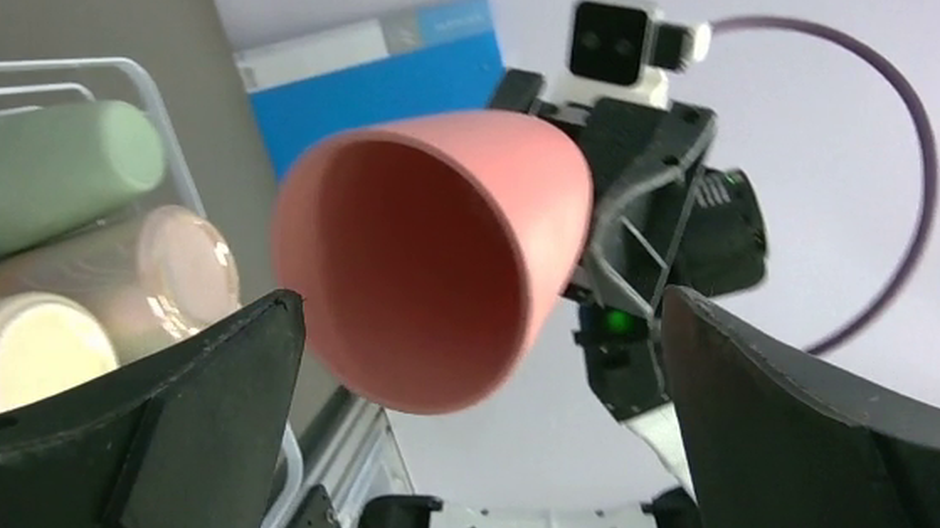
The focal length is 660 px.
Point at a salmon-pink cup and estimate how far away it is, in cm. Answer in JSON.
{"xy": [429, 232], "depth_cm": 22.8}
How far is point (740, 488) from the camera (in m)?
0.10
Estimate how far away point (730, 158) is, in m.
0.76
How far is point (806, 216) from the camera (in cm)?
75.8
